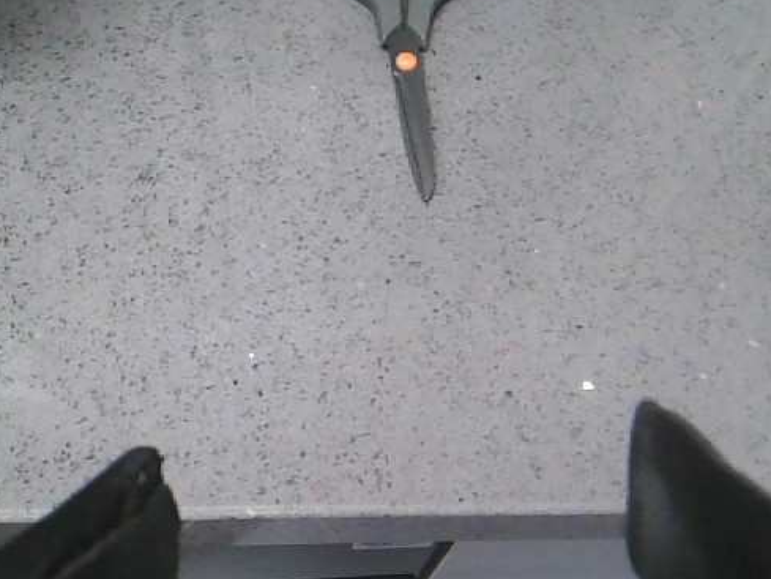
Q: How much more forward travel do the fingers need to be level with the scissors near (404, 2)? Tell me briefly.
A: 33 centimeters along the approach axis.
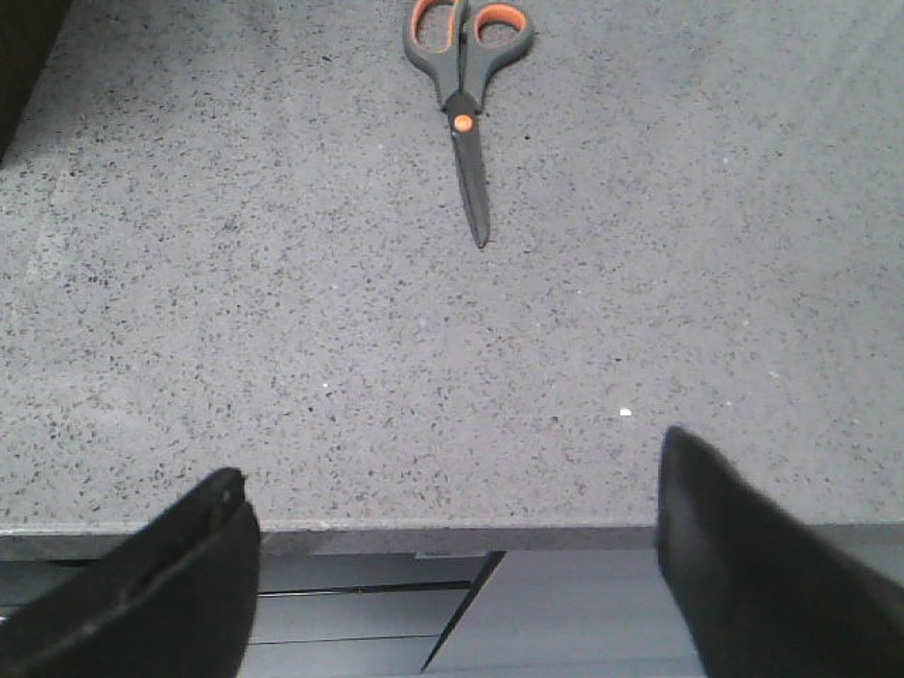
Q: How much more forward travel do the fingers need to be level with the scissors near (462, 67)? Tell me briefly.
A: 34 centimeters along the approach axis.
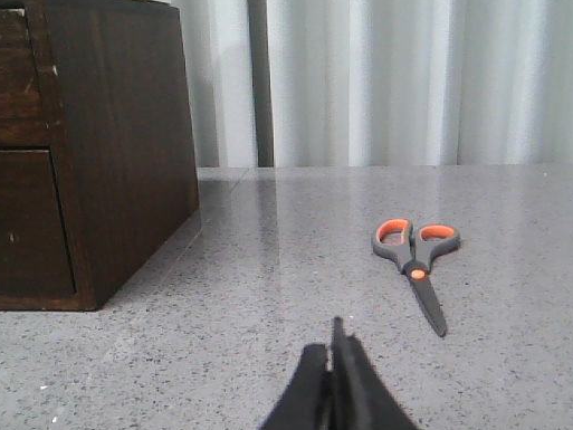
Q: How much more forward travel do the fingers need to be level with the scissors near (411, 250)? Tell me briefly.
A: 33 centimeters along the approach axis.
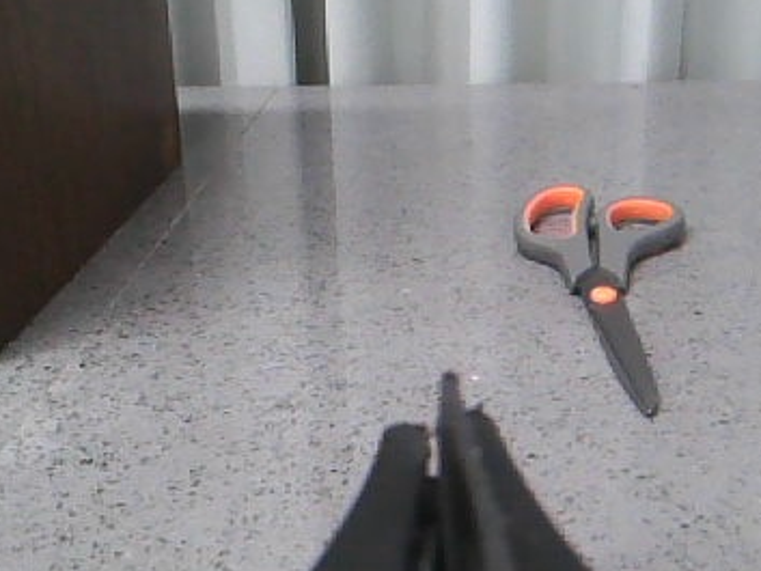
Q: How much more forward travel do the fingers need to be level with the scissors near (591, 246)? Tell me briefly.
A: 34 centimeters along the approach axis.
